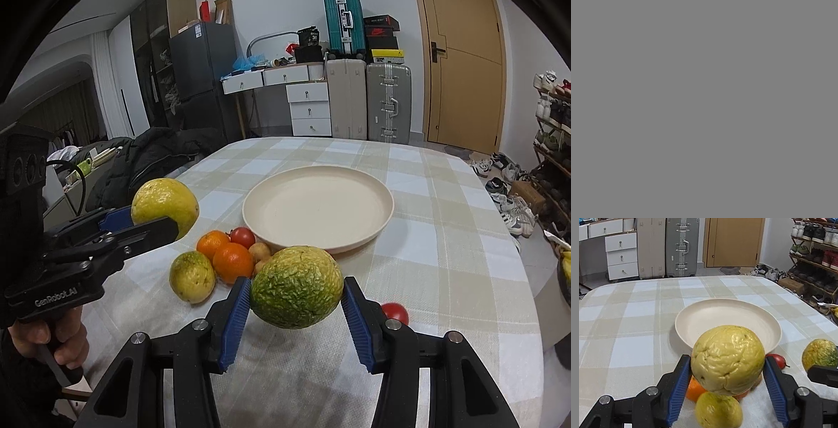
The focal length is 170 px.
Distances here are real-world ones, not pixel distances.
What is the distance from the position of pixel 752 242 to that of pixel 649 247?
1602mm

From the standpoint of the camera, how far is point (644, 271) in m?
1.650

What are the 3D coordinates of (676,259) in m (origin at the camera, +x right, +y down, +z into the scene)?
(-0.350, -0.662, 1.654)

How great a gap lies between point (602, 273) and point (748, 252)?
217.3 cm

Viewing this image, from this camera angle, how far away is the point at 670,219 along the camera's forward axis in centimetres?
141.5

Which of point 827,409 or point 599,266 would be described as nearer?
point 827,409

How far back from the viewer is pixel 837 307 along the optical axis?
0.718 m

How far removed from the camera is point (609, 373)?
0.715 feet

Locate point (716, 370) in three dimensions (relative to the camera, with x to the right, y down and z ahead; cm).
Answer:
(0.4, 2.8, 9.6)

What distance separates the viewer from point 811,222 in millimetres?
1214

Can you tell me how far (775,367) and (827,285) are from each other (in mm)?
1630

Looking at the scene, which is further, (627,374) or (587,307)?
(587,307)

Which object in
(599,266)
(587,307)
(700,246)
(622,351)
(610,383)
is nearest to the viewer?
(610,383)

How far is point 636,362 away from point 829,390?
308 mm

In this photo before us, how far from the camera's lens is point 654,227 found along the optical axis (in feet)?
4.645

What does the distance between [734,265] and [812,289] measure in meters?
1.342

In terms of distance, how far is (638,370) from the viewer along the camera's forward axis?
9.14 inches

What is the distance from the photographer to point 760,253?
2.478 metres

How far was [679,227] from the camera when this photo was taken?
4.829ft

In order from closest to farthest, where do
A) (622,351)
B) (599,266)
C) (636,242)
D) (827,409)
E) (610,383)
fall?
(827,409), (610,383), (622,351), (636,242), (599,266)

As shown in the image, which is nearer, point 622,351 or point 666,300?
point 622,351

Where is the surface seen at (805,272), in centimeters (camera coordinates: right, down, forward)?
(100.9, -53.4, 150.1)

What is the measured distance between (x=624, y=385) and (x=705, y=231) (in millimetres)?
2261
